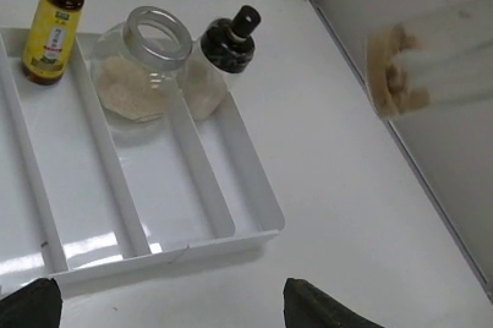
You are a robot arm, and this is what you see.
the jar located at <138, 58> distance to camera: 451 mm
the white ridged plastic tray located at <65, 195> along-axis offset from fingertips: 239 mm
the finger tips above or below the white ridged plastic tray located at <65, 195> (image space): below
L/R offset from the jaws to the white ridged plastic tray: left 112 mm
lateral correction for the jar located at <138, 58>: left
